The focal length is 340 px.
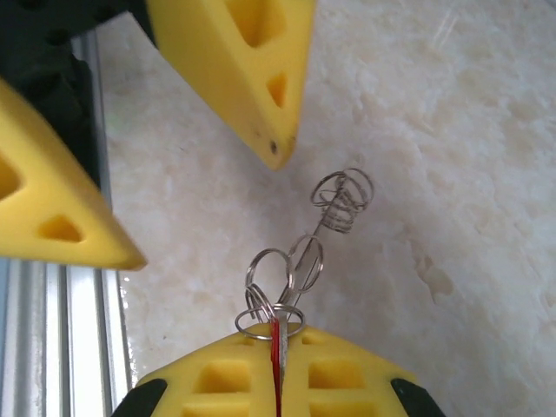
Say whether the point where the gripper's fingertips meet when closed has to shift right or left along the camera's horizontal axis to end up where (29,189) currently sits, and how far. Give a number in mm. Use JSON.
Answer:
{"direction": "left", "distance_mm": 41}

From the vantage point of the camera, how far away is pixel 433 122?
41.3cm

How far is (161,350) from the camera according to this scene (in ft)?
0.90

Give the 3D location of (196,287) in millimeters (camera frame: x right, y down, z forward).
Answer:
(-71, 66, 299)

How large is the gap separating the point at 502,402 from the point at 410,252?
5.47 inches

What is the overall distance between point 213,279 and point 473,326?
23.5 cm

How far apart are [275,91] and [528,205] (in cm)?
39.9

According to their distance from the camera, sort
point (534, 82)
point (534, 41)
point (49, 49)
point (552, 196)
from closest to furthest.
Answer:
point (49, 49), point (552, 196), point (534, 82), point (534, 41)

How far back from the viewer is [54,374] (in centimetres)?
26.0

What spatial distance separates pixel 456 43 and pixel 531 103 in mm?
135

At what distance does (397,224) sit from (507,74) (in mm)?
308

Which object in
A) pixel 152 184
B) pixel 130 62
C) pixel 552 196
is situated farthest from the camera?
pixel 130 62

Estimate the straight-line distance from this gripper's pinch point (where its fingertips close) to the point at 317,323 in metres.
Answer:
0.21

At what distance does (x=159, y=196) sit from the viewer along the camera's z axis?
0.34m

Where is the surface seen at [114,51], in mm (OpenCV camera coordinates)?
(-209, -205, 432)

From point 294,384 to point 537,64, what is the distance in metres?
0.60

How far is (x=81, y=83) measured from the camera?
39.7cm

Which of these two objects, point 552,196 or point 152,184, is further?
point 552,196

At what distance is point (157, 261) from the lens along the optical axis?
12.10 inches

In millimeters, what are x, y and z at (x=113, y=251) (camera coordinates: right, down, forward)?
(-30, 7, 63)

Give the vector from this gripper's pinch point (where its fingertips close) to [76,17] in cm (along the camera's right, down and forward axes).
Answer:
(-6.1, -9.3, 0.8)

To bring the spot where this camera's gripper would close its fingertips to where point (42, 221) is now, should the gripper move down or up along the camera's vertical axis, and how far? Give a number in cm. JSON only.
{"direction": "up", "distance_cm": 3.4}

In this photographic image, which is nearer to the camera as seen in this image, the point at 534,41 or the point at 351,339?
the point at 351,339

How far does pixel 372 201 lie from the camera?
0.35 meters

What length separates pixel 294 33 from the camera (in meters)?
0.07

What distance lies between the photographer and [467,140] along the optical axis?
1.325ft
